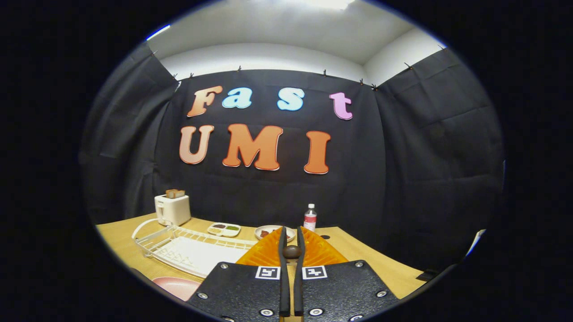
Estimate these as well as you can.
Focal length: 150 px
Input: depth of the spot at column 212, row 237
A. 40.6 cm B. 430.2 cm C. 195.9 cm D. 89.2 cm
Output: A
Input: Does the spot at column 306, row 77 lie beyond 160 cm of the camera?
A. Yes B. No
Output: B
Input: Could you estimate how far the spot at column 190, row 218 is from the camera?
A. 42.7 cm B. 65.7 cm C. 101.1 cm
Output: B
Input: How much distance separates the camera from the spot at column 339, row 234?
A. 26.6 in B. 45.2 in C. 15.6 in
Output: A
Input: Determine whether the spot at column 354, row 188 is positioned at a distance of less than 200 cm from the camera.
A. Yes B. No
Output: A
